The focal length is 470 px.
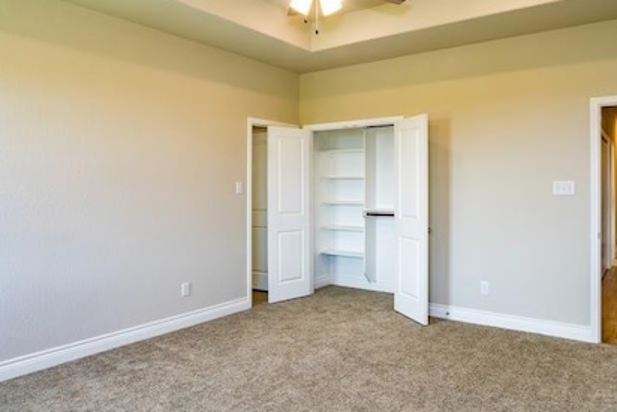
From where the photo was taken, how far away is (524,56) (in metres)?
4.29

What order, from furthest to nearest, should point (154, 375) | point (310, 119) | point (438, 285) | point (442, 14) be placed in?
point (310, 119)
point (438, 285)
point (442, 14)
point (154, 375)

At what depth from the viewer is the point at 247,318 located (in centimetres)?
476

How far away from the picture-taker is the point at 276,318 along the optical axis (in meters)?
4.76

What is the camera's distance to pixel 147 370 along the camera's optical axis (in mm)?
3425

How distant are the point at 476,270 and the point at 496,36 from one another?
2233 millimetres

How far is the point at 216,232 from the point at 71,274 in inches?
58.4

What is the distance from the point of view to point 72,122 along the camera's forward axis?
3595 mm

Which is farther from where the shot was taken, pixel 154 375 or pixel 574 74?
pixel 574 74

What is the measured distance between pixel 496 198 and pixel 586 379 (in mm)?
1780

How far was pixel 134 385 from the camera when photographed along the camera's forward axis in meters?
3.17

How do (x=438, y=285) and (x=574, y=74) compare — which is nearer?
(x=574, y=74)

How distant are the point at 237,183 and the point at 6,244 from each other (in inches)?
88.3

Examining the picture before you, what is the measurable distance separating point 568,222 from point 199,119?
3.53m

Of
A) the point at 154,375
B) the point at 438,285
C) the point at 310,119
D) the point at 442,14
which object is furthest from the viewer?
the point at 310,119

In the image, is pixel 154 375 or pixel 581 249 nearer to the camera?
pixel 154 375

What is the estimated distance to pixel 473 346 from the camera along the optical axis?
12.8 feet

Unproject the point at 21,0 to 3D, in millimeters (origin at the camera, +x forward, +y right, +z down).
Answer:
(3267, -2024, -1450)

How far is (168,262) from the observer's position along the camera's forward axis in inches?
171

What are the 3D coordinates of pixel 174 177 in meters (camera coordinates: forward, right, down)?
(4.36, -1.25, -0.27)

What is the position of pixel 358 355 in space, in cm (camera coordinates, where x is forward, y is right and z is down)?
(370, 39, 116)

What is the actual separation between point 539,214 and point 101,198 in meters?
3.81

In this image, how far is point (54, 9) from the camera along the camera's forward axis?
3.45 metres
